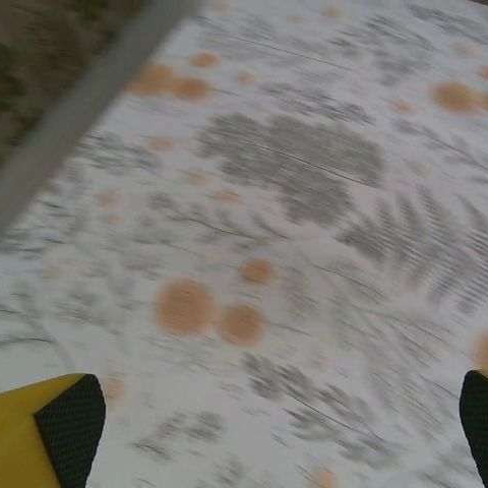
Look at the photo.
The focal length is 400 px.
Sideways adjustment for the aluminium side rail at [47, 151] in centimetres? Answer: 19.2 cm to the left
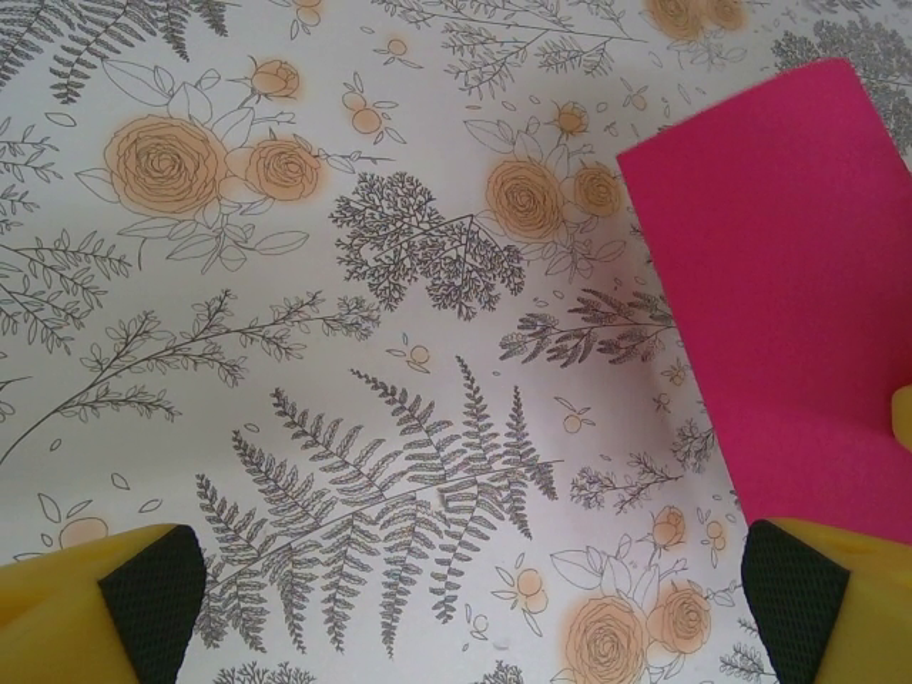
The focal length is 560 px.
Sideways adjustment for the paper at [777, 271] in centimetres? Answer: 10.0 cm to the right
